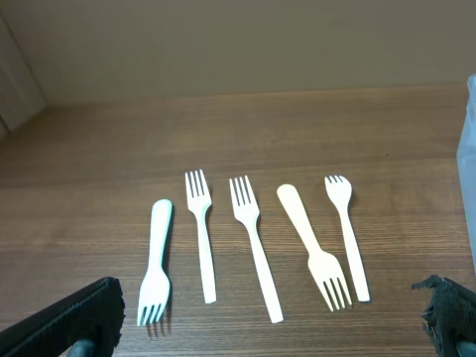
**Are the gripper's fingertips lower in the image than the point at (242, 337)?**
no

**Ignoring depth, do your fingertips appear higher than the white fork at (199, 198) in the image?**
no

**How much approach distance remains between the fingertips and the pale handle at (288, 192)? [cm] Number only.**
25.5

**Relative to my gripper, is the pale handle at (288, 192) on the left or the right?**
right

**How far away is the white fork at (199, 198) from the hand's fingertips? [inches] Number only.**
11.6

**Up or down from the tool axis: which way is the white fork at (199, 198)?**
down

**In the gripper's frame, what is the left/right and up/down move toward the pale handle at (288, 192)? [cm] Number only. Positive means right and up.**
[1.1, -10.5]

